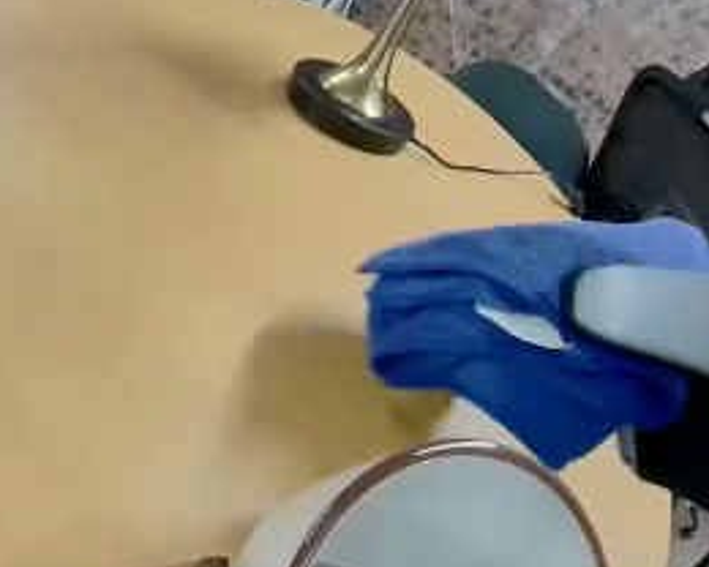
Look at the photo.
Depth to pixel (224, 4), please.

49.2 centimetres

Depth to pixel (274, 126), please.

33.7 centimetres

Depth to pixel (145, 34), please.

35.1 centimetres

